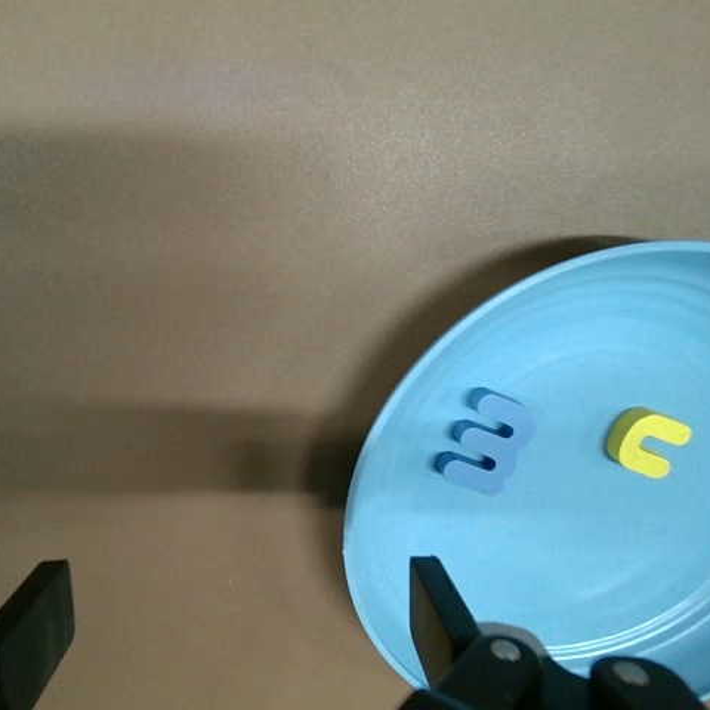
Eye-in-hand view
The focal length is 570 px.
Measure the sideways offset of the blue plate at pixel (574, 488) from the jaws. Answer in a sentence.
Centering the tool tip on the blue plate at pixel (574, 488) calls for a sideways translation of 5.0 inches to the right.
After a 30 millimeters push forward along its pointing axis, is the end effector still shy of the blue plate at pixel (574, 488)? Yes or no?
Yes
